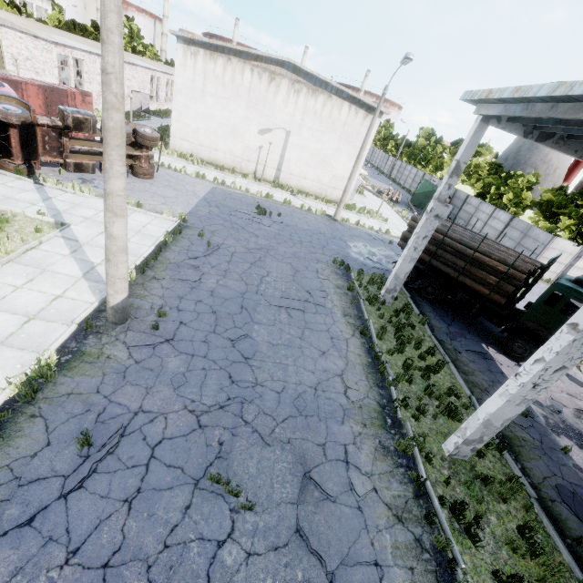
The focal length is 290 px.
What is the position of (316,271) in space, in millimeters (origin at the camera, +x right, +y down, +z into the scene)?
(1233, -1009, 14344)

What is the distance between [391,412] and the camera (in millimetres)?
8242

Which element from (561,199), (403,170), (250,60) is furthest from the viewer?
(403,170)

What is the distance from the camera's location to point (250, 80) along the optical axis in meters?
22.5

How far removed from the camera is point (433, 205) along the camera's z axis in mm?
11070

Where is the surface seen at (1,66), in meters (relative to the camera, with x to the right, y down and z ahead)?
(-22.67, -17.55, 22.78)

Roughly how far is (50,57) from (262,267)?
2626 cm

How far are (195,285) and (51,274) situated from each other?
163 inches

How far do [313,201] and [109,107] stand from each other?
21.5 metres

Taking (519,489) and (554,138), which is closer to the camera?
(519,489)

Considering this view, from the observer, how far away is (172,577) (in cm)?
434

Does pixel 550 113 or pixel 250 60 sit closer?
pixel 550 113

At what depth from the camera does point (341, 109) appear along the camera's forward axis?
23469mm

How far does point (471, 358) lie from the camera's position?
11859 millimetres

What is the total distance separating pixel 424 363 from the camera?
10.6m

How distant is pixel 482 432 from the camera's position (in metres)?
6.99

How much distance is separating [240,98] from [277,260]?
16.8 meters

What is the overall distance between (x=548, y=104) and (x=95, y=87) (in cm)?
3676

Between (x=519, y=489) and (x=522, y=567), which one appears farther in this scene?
(x=519, y=489)

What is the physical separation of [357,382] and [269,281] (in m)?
5.45

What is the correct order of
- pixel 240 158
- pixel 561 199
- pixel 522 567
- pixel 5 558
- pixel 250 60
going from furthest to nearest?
1. pixel 561 199
2. pixel 240 158
3. pixel 250 60
4. pixel 522 567
5. pixel 5 558

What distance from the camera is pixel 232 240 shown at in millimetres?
14367

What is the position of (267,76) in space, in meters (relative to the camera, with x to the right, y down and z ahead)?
(-1.85, -16.48, 22.30)
